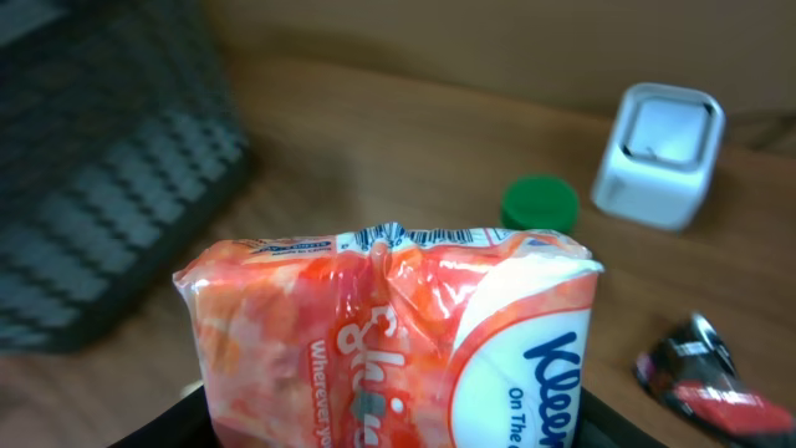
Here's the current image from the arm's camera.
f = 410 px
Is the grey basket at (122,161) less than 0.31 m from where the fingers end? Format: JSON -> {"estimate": false}
